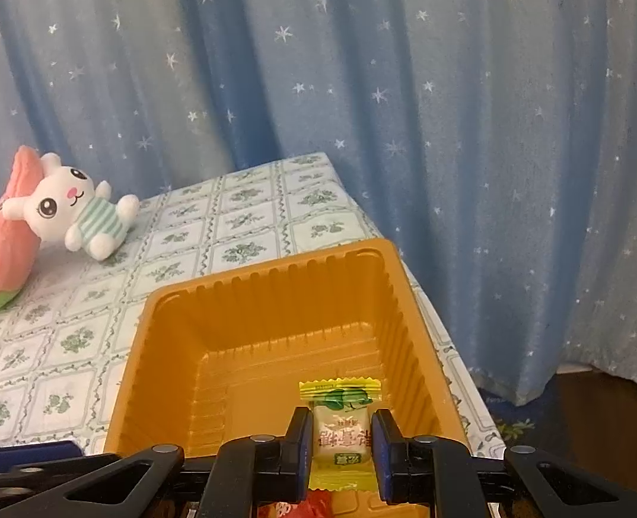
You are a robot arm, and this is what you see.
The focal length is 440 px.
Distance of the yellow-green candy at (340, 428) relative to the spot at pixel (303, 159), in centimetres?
Estimated: 64.6 cm.
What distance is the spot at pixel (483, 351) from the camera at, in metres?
That's 0.997 m.
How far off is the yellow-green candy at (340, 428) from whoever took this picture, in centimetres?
Estimated at 12.7 cm.
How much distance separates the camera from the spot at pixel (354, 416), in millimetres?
The spot at pixel (354, 416) sits about 129 mm away.
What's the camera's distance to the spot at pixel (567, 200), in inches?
Somewhere near 28.9 in.
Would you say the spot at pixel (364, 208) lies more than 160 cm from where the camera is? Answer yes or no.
No
